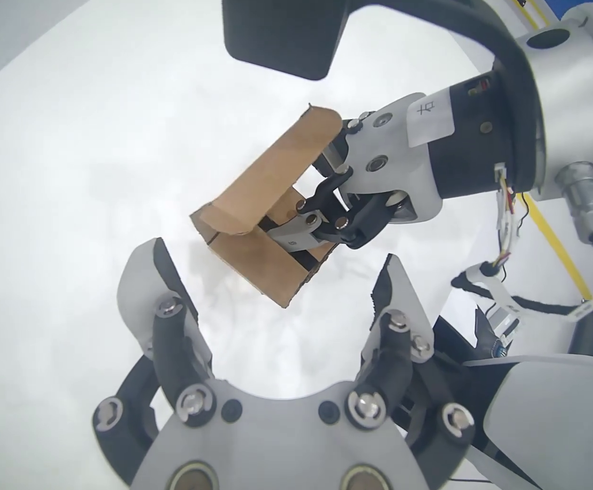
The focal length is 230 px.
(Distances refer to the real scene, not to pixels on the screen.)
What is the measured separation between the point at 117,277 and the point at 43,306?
2.70 inches

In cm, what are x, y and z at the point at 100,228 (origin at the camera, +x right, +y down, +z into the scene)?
(-18.7, -1.6, 20.0)

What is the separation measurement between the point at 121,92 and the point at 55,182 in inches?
4.34

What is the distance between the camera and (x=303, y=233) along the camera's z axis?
0.145m

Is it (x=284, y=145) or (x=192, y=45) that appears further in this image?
(x=192, y=45)

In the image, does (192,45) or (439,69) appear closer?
(192,45)

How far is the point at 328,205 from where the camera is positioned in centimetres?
14.2

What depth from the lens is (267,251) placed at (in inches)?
6.30

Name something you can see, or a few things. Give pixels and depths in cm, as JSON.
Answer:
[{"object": "carton", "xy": [255, 252], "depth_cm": 15.8}]

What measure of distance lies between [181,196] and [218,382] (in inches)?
8.39

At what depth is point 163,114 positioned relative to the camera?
0.742ft

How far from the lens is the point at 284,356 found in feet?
0.839

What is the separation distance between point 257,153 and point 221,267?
13.5 centimetres

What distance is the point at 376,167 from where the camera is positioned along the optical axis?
124 mm

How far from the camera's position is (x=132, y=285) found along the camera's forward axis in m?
0.080

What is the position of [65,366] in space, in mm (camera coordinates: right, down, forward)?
(-214, 112, 180)

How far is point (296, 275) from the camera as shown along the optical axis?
0.165 meters

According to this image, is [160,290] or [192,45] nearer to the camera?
[160,290]
